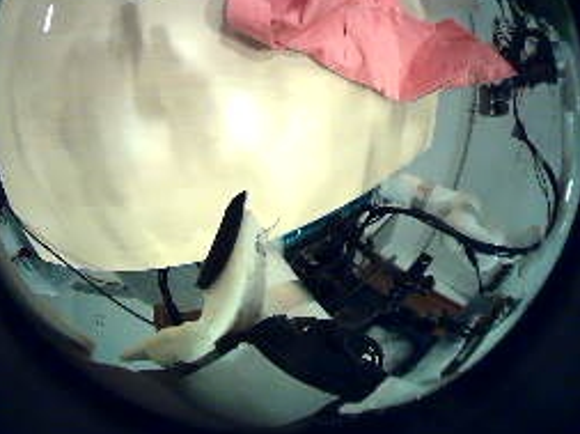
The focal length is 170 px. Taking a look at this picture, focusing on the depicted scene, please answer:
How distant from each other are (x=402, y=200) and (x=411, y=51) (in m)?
0.401

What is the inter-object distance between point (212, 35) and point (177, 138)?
0.372 feet

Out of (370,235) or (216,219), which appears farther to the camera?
(370,235)

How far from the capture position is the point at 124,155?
127mm

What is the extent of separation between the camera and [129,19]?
4.0 cm

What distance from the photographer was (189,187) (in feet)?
0.611

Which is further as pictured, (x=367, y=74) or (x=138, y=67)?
(x=367, y=74)

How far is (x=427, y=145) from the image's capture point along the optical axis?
586 millimetres

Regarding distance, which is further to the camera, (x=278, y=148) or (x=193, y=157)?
(x=278, y=148)

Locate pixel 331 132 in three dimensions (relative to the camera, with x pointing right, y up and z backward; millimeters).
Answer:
(67, 123, -244)

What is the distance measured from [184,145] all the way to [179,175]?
3.6 cm

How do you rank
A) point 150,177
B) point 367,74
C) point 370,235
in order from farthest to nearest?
point 370,235 > point 367,74 > point 150,177

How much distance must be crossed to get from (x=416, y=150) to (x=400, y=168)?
12.5 centimetres

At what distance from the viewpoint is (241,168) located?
204 mm

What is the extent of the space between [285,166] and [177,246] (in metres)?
0.192

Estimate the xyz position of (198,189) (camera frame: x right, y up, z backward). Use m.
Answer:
(-0.106, 0.024, -0.194)

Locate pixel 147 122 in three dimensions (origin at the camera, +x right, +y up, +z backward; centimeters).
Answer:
(-13.9, 7.2, -11.9)

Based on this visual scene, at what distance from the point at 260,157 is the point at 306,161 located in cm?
7.7

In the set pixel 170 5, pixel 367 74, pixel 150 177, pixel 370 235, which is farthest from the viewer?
pixel 370 235

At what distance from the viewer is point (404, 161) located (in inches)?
19.11

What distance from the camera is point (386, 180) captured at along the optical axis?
503 mm

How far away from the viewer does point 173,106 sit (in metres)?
0.120

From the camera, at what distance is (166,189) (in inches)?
6.86
